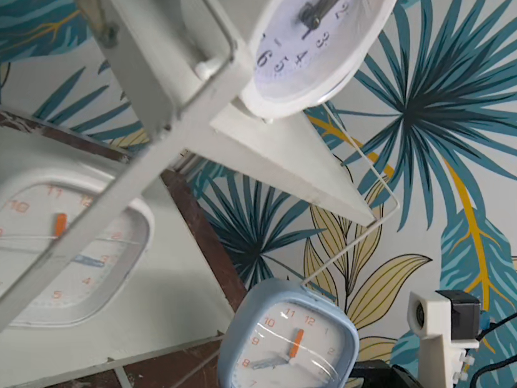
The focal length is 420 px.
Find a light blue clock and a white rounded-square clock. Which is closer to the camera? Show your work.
Light blue clock: pixel (288, 352), depth ≈ 30.4 cm
White rounded-square clock: pixel (30, 193), depth ≈ 19.6 cm
Compare the depths: 19.6 < 30.4
Answer: white rounded-square clock
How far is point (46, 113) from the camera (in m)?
0.692
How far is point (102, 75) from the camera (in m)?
0.702
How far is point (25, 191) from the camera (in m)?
0.194
